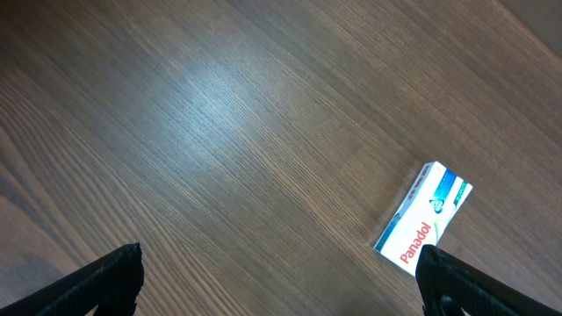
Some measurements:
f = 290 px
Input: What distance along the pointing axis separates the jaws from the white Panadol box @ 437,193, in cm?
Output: 19.0 cm ahead.
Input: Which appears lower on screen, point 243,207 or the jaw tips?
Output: The jaw tips are lower in the picture.
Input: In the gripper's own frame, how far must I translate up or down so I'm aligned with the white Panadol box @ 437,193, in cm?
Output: It's 9.8 cm down.
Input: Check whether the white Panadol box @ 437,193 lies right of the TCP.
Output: yes
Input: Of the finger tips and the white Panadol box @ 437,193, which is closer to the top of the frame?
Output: The white Panadol box @ 437,193 is closer to the top edge than the finger tips.
